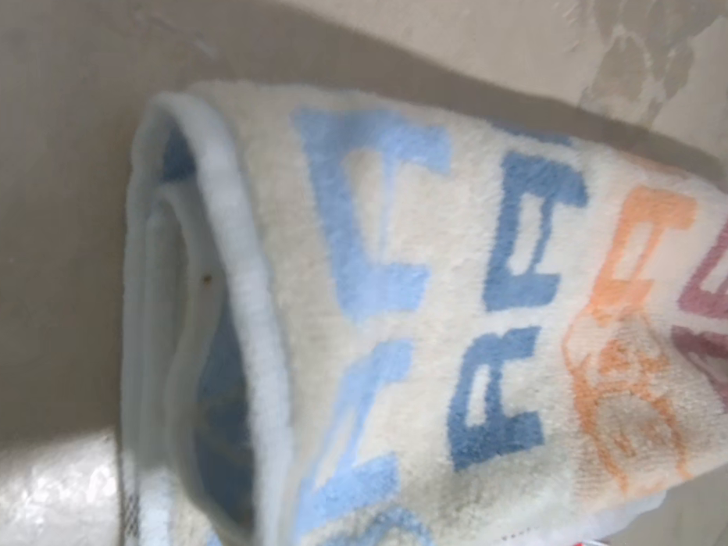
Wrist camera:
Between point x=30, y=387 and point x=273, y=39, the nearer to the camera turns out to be point x=30, y=387.
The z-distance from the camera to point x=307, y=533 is 11.3 centimetres.
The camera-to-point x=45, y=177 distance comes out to 9.0 centimetres.
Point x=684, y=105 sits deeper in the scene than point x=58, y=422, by 13.3 centimetres.
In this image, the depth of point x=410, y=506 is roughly 13.3 centimetres.
